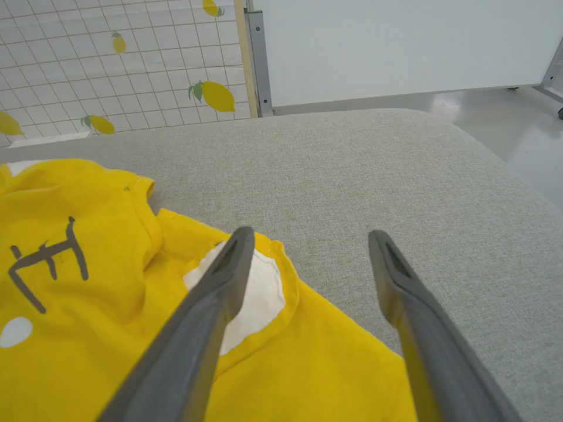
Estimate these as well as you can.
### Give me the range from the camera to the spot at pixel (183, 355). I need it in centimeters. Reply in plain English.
Looking through the camera, the spot at pixel (183, 355) is about 6.1cm away.

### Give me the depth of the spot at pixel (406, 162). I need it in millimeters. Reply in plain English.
The distance from the camera to the spot at pixel (406, 162) is 293mm.

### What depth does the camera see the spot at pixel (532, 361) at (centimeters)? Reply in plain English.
The spot at pixel (532, 361) is at a depth of 15.5cm.

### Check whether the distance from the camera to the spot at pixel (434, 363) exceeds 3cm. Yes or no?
Yes.

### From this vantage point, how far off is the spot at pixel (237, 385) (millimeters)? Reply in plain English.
The depth of the spot at pixel (237, 385) is 141mm.

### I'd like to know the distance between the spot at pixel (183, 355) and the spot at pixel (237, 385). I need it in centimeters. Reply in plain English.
Between the spot at pixel (183, 355) and the spot at pixel (237, 385), the distance is 9.7cm.

